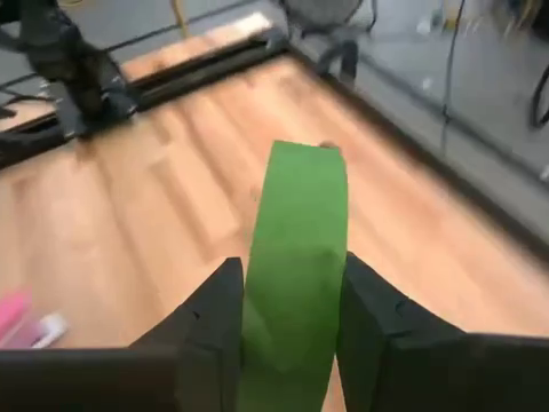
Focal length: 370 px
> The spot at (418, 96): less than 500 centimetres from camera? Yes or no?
Yes
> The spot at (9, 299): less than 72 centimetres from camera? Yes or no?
Yes
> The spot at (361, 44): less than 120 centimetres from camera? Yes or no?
No
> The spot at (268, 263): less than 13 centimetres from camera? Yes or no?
Yes
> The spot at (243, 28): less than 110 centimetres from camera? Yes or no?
Yes
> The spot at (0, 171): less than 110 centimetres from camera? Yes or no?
Yes
